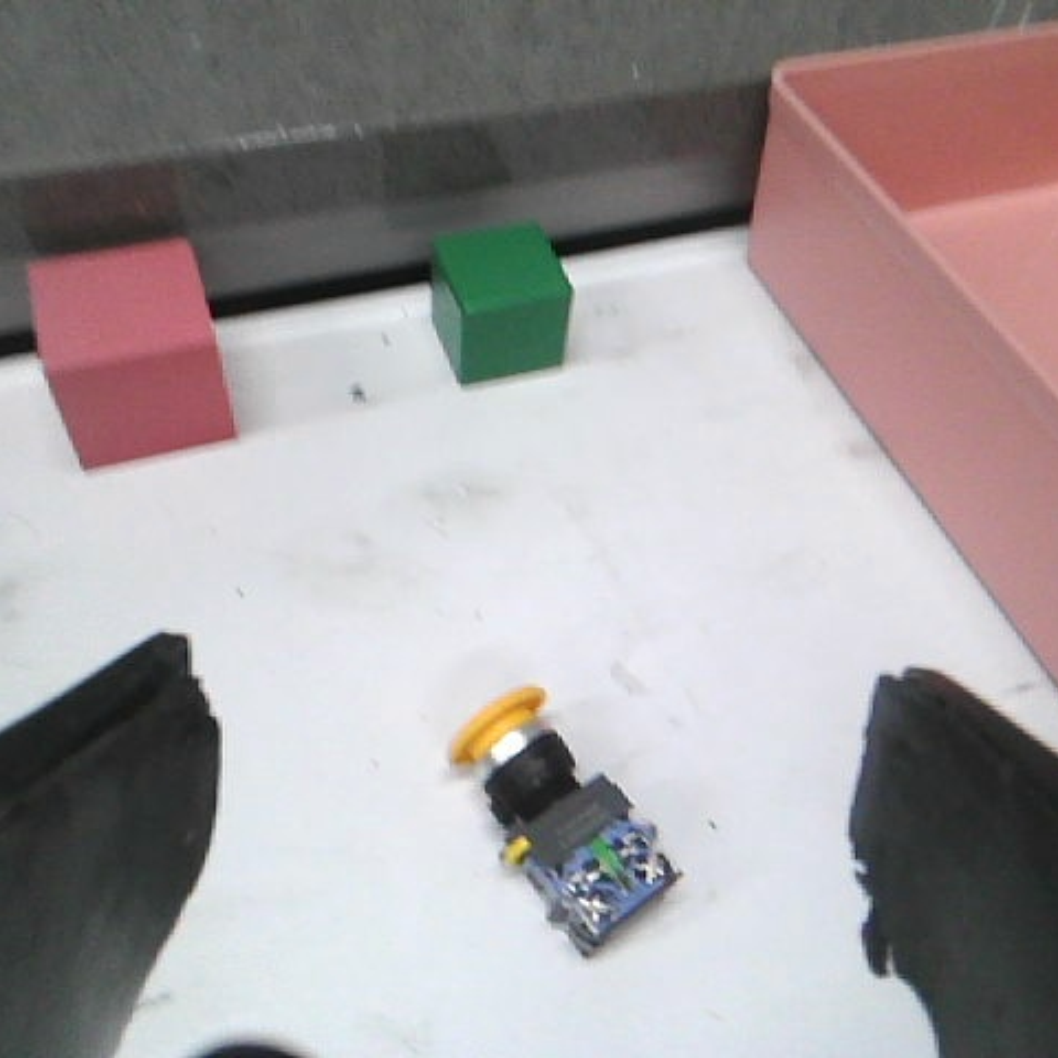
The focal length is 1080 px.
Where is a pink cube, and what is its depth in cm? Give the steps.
Position in the image: (128, 351)
Edge pixels: (107, 250), (151, 455)
Span in pixels = √((151 - 107)² + (455 - 250)²) = 210 px
Real span ≈ 8.0 cm
Depth = focal length · real span / span in pixels = 1080 · 8.0 / 210 = 41.1 cm
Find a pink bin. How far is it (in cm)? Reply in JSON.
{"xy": [1006, 236], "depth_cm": 56.4}
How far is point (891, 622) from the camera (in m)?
0.41
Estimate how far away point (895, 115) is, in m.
0.50
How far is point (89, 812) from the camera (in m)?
0.08
